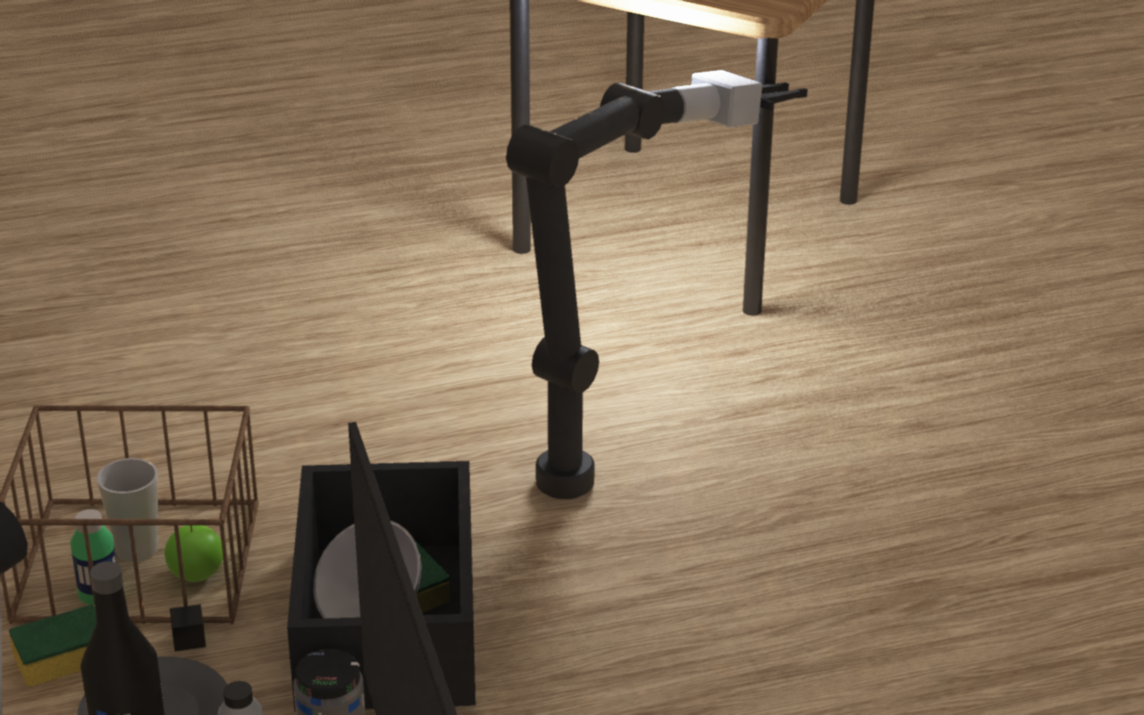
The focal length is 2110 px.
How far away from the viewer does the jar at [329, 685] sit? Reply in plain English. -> That's 2.21 m.
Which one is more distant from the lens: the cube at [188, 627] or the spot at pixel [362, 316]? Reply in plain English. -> That's the spot at pixel [362, 316].
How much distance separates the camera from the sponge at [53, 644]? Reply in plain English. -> Maybe 2.36 m.
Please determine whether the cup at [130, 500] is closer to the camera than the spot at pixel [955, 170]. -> yes
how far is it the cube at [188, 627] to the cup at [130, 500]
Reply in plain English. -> Somewhere around 0.19 m.
